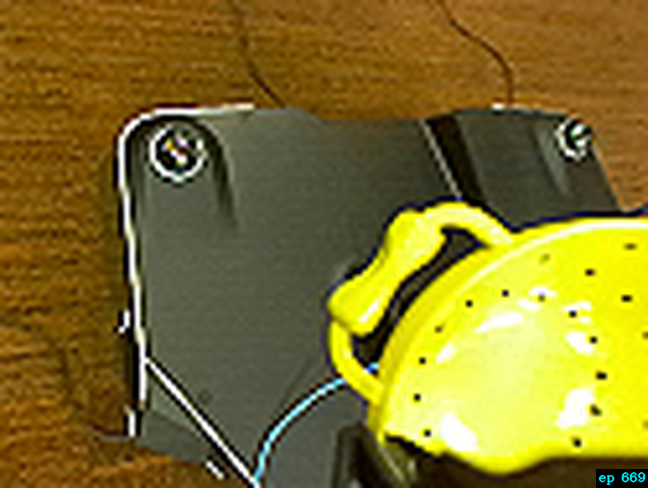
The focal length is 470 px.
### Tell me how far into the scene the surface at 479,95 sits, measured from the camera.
Approx. 82.0 cm

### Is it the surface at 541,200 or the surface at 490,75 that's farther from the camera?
The surface at 490,75

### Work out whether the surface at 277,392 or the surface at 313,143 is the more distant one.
The surface at 313,143

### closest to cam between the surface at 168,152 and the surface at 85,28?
The surface at 168,152

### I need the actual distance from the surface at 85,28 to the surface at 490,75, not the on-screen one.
Approx. 67.7 cm

